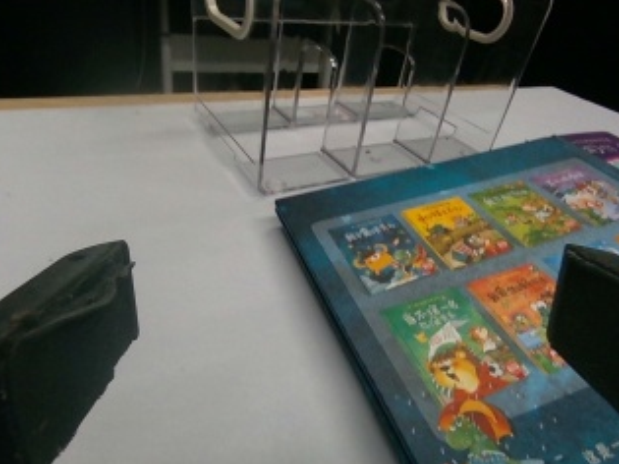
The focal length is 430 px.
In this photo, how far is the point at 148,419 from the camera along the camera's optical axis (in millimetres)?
159

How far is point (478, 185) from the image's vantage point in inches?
10.65

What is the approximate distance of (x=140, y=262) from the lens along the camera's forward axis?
22.8 centimetres

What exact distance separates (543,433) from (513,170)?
0.580 feet

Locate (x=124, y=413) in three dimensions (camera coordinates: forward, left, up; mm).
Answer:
(159, 70, -69)

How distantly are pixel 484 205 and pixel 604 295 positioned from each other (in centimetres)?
19.0

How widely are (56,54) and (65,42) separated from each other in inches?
2.84

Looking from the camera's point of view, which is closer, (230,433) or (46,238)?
(230,433)

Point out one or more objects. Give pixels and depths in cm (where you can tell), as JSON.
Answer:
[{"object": "rack", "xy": [356, 97]}, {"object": "blue book", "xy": [476, 291], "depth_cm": 20.9}]

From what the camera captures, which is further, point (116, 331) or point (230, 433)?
point (230, 433)

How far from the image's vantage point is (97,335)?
0.237 feet

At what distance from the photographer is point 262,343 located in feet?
0.643

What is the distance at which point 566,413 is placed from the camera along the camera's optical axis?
0.538 ft

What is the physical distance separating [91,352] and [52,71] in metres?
1.878

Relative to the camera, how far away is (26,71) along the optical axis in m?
1.602

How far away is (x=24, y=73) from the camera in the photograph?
1.607 m

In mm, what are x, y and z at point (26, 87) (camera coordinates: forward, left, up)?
(1640, 1110, 566)

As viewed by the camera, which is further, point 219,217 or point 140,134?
point 140,134
